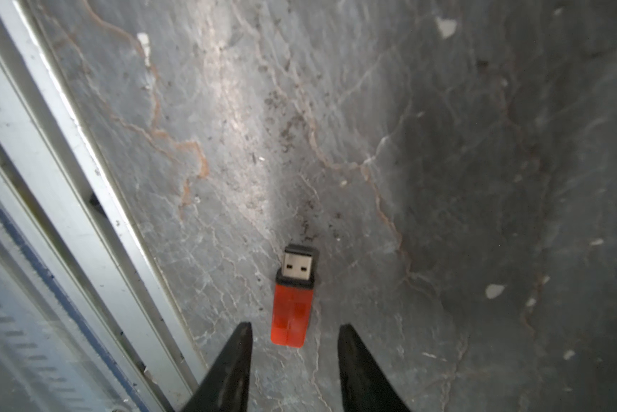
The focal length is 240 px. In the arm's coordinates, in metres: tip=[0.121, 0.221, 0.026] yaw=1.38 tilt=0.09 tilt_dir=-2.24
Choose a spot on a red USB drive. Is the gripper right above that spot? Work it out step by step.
Red USB drive: pixel (294, 305)
Going straight down, the gripper lands at: (303, 303)
Gap right in the image: about -0.005 m
Gap up in the image: about -0.002 m
Image right, in the arm's axes = (cos(yaw), sin(yaw)) = (cos(1.38), sin(1.38)) = (0.190, 0.982)
Image up, in the arm's axes = (-sin(yaw), cos(yaw)) = (-0.982, 0.190)
Move = gap right * image right + gap up * image up = -0.005 * (0.190, 0.982) + (-0.002) * (-0.982, 0.190) = (0.001, -0.005) m
New position = tip + move = (0.121, 0.221) + (0.001, -0.005) = (0.122, 0.216) m
Distance to move = sqrt(0.001^2 + (-0.005)^2) = 0.005 m
Lined up (within 0.02 m)? 0.005 < 0.02, so yes
